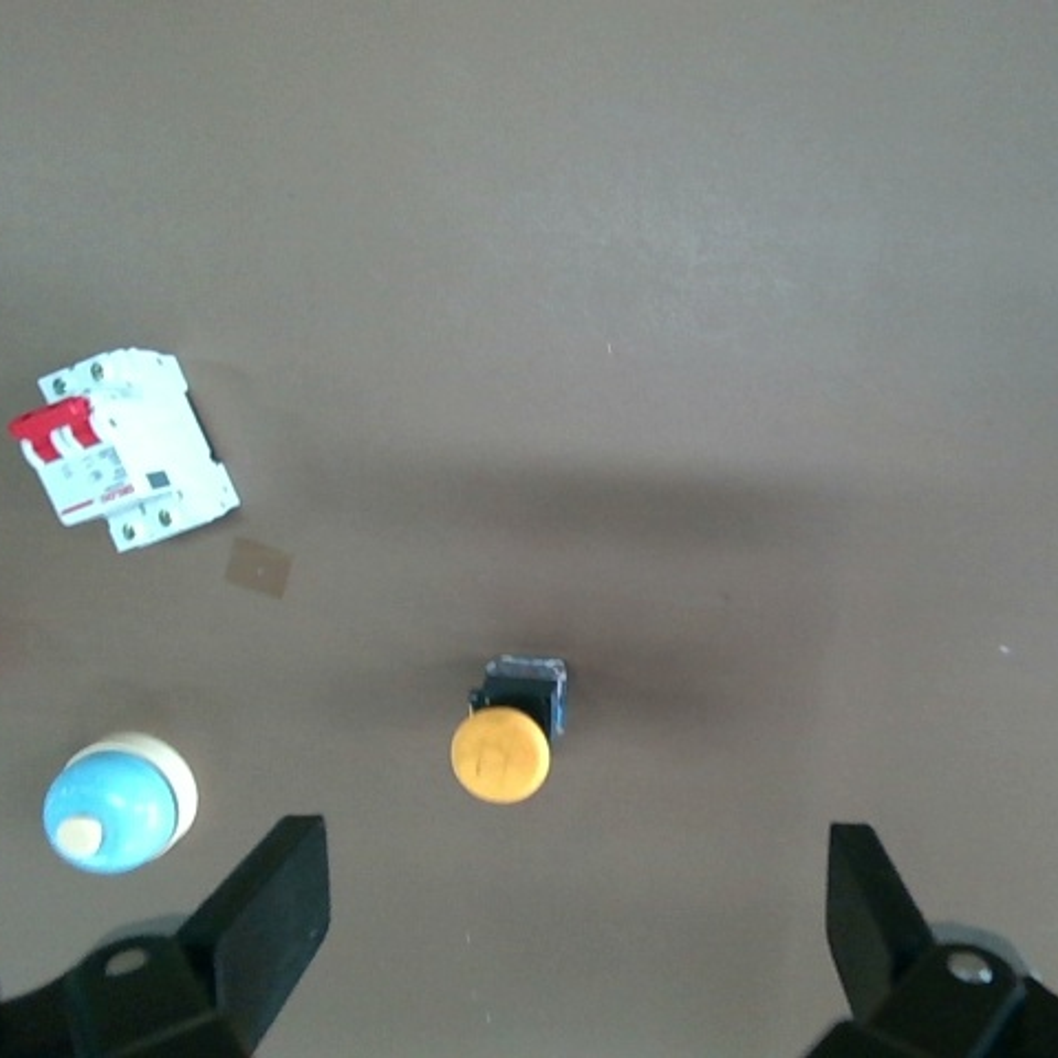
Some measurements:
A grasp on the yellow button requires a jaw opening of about 4 cm.
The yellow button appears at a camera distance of 33 cm.
